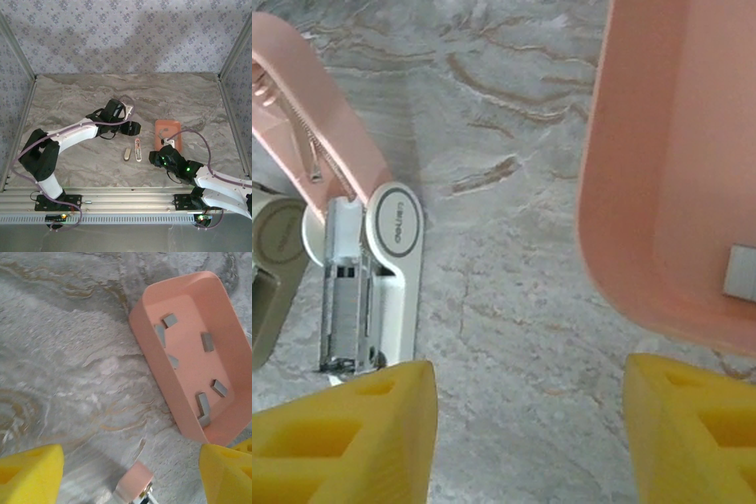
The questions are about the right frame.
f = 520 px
**left or right of the gripper, the stapler at column 384, row 252?**
left

**How far forward of the tool tip is the stapler at column 384, row 252, along the tool axis? (in cm)**
roughly 5.6 cm

